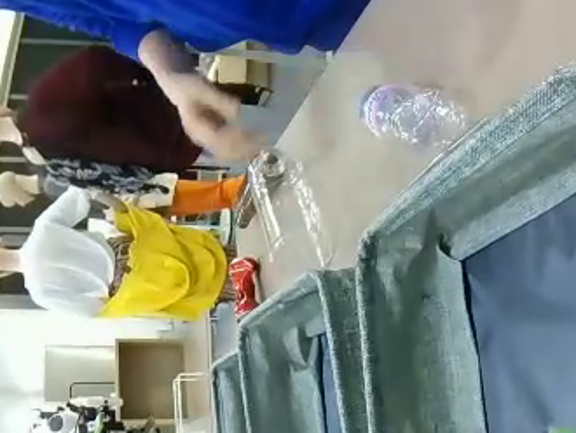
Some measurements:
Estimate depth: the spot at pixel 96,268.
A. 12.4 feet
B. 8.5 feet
B.
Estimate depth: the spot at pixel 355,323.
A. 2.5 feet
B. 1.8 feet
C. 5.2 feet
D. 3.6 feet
B.
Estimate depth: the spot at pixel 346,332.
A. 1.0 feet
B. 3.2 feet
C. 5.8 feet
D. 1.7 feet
D.
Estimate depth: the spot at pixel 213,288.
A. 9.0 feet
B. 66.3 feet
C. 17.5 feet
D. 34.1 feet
A.
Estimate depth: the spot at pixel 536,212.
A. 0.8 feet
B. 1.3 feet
B.
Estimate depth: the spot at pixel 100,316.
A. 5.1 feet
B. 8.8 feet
B.
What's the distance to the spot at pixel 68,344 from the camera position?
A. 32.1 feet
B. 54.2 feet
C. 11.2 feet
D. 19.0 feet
D.
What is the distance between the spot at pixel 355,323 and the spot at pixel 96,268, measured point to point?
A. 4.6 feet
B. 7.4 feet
B.
